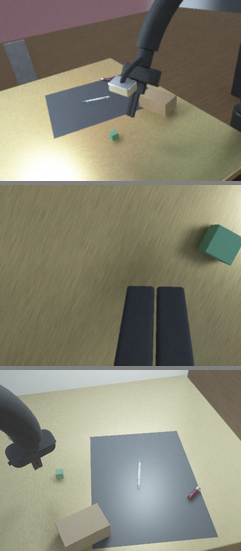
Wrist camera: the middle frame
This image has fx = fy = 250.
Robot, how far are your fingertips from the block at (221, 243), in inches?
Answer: ~4 inches.
